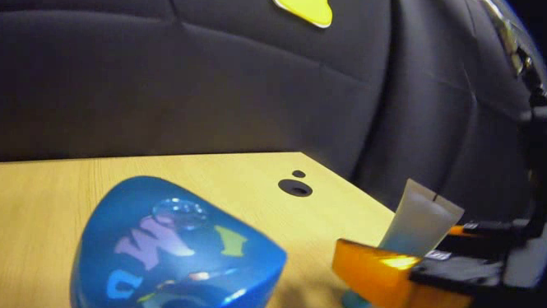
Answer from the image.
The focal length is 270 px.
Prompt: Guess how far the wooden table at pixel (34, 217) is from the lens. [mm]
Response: 178

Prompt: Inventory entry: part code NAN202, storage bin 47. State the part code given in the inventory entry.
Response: The part code is NAN202.

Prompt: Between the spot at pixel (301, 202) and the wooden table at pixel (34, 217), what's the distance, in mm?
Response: 342

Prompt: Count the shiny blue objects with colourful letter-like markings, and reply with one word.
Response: One

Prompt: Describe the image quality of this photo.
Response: The photo is somewhat soft and grainy, with blurring on the items close to the camera.

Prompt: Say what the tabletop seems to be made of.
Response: The tabletop seems to be made of light-coloured wood or a wood-look laminate.

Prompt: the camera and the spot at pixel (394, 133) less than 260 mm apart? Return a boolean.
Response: False

